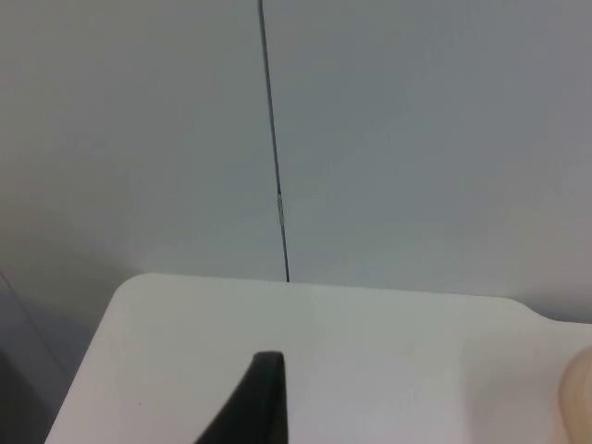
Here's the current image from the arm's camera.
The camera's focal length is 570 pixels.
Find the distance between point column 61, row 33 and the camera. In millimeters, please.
491 mm

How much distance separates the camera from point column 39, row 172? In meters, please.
0.624 m

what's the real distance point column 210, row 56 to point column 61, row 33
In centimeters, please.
12.9 cm

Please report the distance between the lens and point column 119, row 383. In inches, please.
24.5 in

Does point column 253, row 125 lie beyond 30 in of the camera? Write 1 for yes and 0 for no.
0

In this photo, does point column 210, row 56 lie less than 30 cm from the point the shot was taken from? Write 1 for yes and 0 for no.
0

